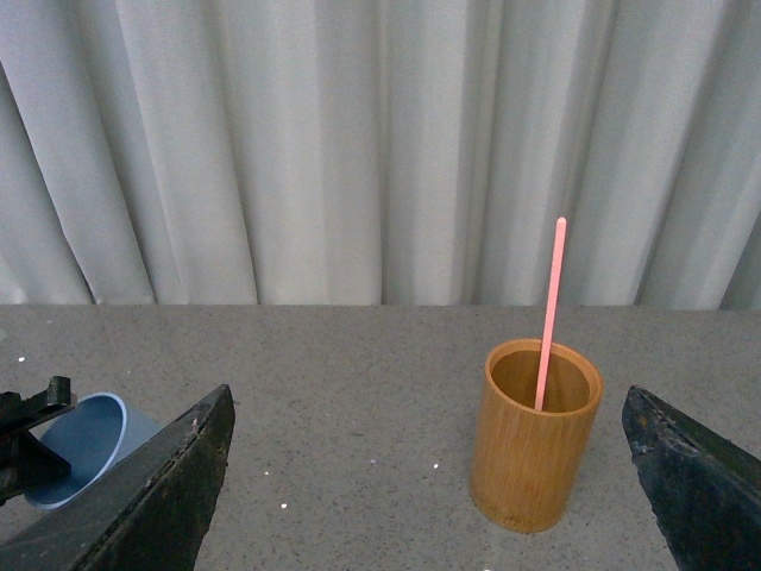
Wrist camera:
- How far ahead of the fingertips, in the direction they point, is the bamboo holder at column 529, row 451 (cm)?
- Approx. 14.9 cm
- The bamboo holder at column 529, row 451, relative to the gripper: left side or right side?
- Right
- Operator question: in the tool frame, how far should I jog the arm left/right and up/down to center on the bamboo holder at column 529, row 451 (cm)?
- Right by 9.4 cm and down by 18.7 cm
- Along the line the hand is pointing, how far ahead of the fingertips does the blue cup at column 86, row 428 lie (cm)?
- Approx. 16.9 cm
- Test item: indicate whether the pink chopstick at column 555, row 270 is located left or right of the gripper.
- Right
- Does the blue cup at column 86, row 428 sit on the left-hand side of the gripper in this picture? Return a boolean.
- True
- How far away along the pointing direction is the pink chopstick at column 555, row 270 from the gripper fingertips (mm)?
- Approx. 241 mm
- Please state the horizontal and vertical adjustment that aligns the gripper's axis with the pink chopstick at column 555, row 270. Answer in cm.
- Right by 12.3 cm and down by 9.5 cm
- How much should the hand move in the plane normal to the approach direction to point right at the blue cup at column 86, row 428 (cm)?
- Left by 22.3 cm and down by 18.8 cm
